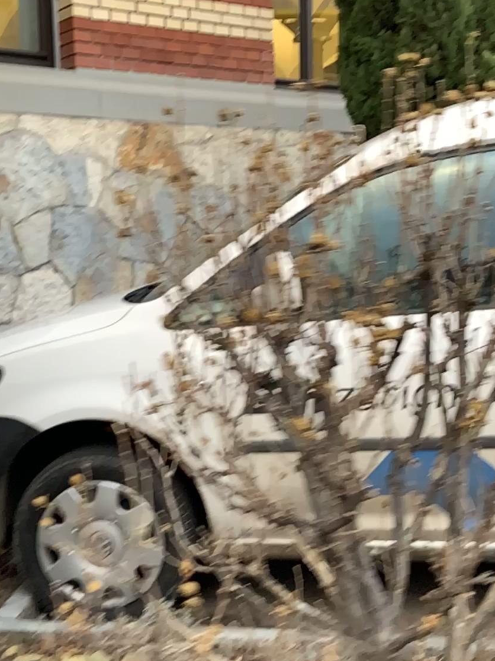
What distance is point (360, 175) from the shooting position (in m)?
1.48

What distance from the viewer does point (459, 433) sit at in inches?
56.2

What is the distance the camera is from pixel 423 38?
4911mm

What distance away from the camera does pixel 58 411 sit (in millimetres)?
3112

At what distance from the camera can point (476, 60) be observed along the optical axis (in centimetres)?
500

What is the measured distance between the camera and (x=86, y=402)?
3.09m

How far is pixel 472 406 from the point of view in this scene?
1.48 m

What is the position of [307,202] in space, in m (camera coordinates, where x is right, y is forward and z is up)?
(0.09, 1.42, 0.19)

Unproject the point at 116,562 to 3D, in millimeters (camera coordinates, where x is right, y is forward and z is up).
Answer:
(-255, 1842, -451)

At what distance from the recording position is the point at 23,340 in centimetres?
321

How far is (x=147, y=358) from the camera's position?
119 inches
